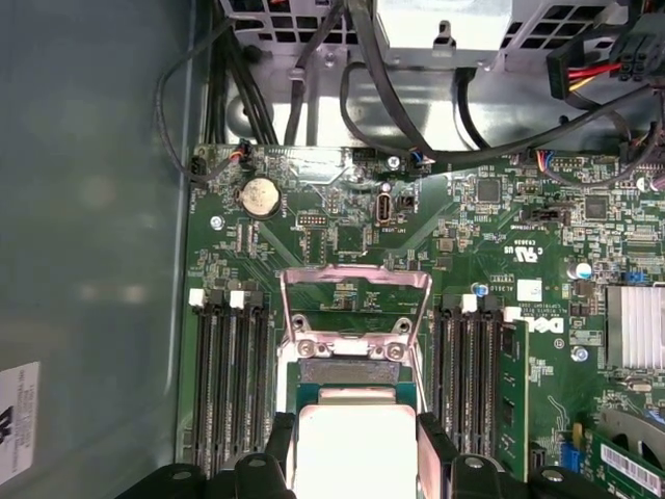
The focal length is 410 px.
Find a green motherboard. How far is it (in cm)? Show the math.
Position in the image: (536, 248)
Opposite edges: (185, 308), (607, 315)
Apparent span = sqrt((607 - 185)**2 + (315 - 308)**2) = 422 px
Physical span ~ 22.4 cm
Depth = focal length * physical span / apparent span = 410 * 22.4 / 422 = 21.8 cm
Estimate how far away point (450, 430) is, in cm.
21.1
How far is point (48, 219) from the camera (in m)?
0.12
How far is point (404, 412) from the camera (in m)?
0.14
